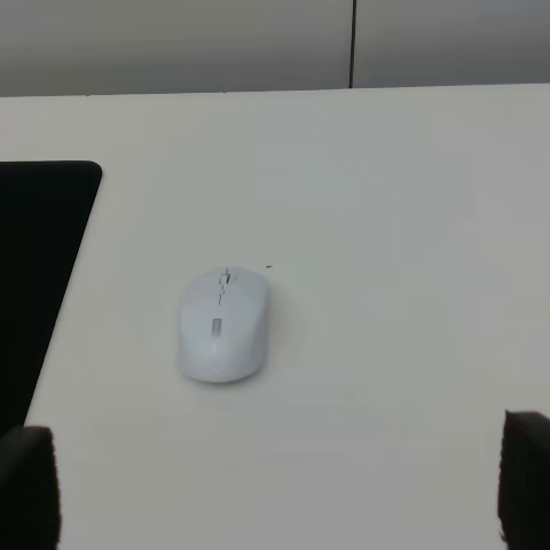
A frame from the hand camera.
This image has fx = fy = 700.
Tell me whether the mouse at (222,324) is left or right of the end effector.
For the mouse at (222,324), it's left.
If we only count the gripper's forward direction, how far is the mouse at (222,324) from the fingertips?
I'd say 30.0 centimetres.
